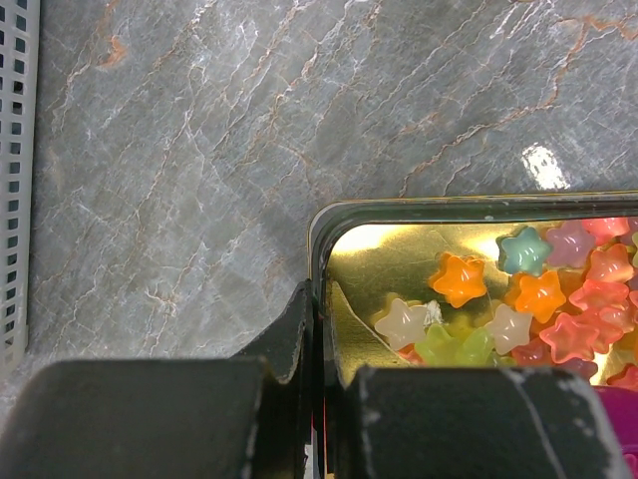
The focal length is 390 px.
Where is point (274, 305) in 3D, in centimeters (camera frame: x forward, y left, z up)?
(21.8, 2.8, -3.6)

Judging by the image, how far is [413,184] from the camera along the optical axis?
193mm

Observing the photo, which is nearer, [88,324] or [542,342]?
[542,342]

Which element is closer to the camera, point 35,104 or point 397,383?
point 397,383

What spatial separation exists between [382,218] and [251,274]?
0.091 m

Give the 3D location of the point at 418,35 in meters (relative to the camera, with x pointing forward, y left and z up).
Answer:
(0.182, -0.044, 0.096)

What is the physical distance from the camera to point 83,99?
220mm

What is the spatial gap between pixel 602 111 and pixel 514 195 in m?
0.055

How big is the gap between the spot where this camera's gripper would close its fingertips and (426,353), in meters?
0.054

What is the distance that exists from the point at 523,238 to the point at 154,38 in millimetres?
209

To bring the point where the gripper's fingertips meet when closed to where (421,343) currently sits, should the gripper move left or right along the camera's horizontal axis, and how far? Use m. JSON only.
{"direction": "right", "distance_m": 0.042}

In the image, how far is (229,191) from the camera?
0.212 m

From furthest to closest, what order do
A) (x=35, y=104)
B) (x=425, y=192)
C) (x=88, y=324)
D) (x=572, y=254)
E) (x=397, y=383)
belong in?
(x=88, y=324) → (x=35, y=104) → (x=425, y=192) → (x=572, y=254) → (x=397, y=383)

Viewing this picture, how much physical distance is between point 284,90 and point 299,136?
24mm

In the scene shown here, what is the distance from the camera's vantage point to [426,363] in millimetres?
162

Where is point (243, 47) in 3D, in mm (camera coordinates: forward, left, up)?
(198, 41, 99)

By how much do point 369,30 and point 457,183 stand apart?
8.4cm

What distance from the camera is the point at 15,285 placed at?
22.6 cm

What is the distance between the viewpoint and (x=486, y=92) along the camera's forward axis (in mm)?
180

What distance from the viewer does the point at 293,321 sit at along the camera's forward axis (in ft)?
0.333

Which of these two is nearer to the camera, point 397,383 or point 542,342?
point 397,383

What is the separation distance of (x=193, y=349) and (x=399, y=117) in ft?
0.573

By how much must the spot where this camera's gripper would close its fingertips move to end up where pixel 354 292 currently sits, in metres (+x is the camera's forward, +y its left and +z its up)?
(0.016, -0.014, -0.003)

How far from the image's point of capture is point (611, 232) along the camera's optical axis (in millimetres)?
159

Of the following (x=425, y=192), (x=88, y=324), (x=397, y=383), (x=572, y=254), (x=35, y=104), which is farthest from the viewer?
(x=88, y=324)

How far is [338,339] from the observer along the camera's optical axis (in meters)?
0.089

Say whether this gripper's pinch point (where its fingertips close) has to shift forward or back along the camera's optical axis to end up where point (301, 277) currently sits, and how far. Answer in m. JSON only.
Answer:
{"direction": "forward", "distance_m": 0.064}
